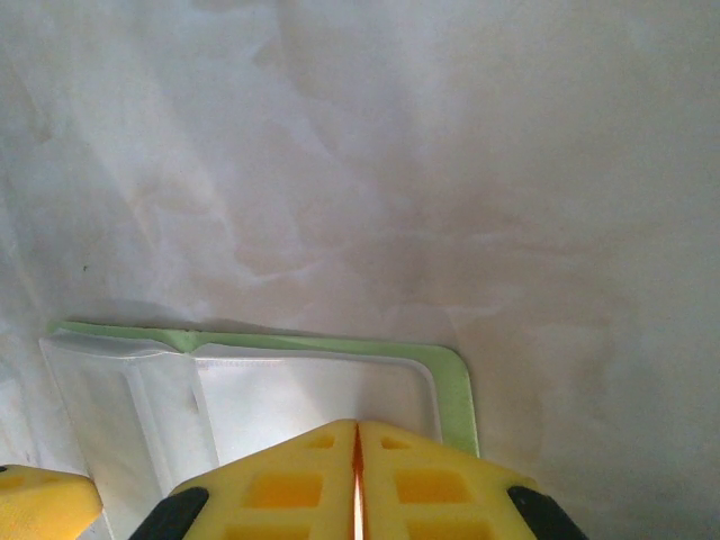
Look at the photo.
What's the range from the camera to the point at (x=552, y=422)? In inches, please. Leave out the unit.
2.9
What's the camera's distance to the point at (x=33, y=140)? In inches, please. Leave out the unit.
5.5
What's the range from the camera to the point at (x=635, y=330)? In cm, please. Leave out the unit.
6.3
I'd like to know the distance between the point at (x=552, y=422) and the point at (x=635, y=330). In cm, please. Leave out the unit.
2.1
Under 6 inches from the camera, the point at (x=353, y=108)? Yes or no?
yes
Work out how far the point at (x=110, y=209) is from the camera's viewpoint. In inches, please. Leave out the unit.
5.0
